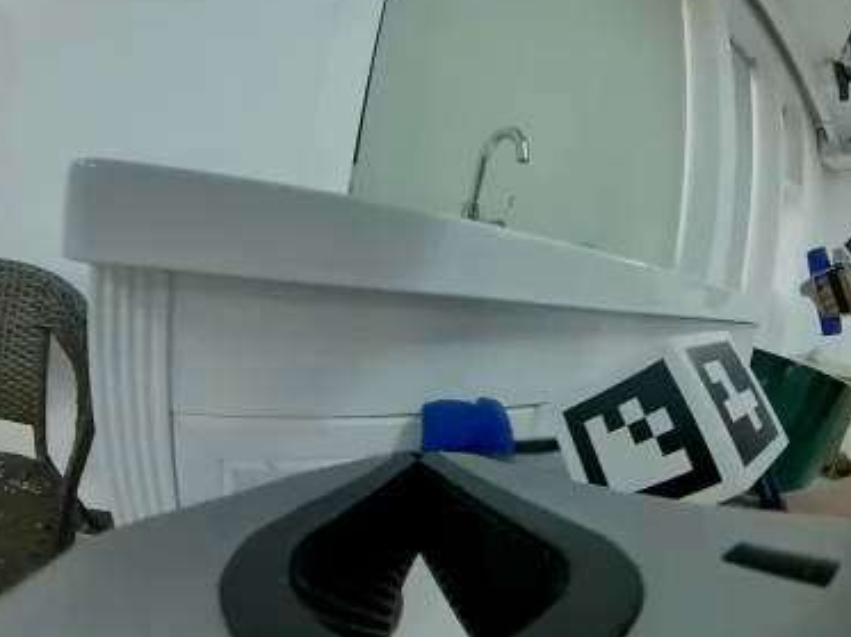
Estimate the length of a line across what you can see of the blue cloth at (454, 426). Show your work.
Physical size ≈ 6.8 cm
Opposite edges: (418, 426), (512, 426)
Size in the image = 512 − 418 = 94 px
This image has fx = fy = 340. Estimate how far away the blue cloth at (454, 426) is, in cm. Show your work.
Depth = focal length × physical size / size in the image = 340 × 6.8 / 94 = 24.6 cm
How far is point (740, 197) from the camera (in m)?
1.456
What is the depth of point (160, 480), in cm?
17.7
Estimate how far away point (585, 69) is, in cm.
118.2
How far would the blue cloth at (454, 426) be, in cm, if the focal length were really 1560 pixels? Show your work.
Depth = focal length × physical size / size in the image = 1560 × 6.8 / 94 = 112.9 cm
